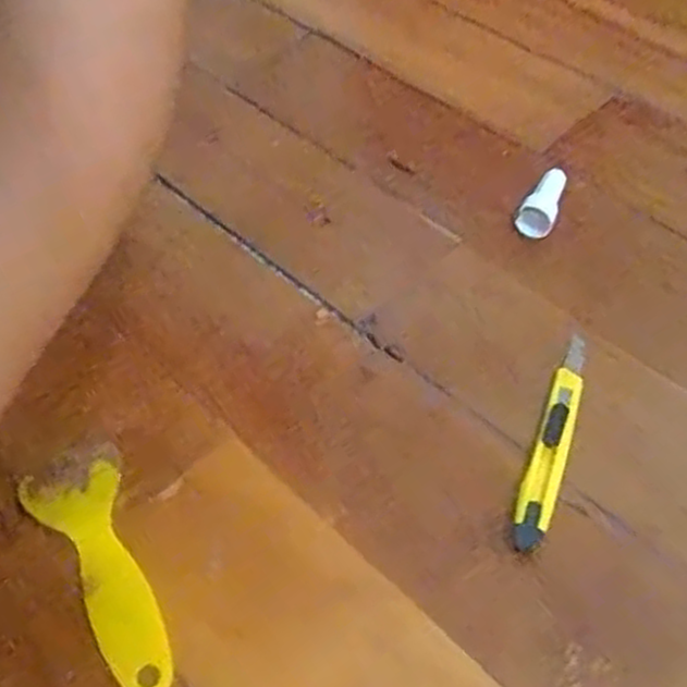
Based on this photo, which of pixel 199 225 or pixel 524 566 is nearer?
pixel 524 566

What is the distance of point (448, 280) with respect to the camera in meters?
0.471

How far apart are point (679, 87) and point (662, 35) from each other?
38 mm

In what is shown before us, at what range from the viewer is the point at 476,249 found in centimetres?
48.2

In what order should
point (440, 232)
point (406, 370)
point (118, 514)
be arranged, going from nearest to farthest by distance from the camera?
point (118, 514) < point (406, 370) < point (440, 232)

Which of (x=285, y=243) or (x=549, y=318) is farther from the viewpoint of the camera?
(x=285, y=243)

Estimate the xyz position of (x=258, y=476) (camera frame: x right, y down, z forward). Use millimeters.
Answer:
(-41, 64, 398)

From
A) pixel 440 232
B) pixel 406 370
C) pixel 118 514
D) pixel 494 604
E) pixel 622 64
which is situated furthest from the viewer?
pixel 622 64

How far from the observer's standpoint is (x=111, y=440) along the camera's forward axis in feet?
1.356

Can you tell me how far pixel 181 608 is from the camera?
364mm

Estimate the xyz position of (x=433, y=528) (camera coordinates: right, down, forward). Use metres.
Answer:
(0.042, 0.085, 0.376)

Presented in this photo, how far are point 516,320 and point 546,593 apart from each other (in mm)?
154

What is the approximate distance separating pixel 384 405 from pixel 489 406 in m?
0.053

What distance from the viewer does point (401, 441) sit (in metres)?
0.403

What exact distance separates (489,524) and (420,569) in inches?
1.53

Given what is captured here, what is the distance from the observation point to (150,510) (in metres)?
0.391

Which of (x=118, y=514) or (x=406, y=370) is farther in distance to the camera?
(x=406, y=370)

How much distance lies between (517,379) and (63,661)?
250 millimetres

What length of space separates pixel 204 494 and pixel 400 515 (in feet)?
0.309

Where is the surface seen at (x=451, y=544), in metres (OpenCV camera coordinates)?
(0.049, 0.091, 0.371)

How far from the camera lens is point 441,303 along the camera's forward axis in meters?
0.460

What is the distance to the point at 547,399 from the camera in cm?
40.7

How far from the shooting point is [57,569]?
0.376m
